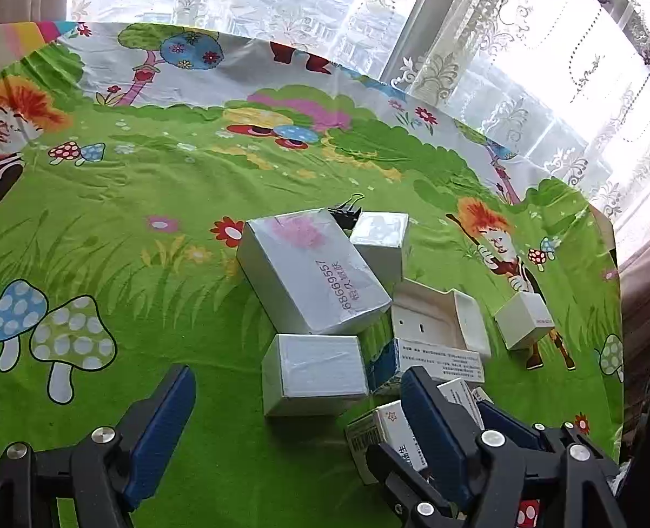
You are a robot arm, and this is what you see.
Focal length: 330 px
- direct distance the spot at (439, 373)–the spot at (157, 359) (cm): 17
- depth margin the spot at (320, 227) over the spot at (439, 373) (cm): 4
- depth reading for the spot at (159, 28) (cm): 38
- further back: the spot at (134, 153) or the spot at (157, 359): spot at (134, 153)
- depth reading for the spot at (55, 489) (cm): 5
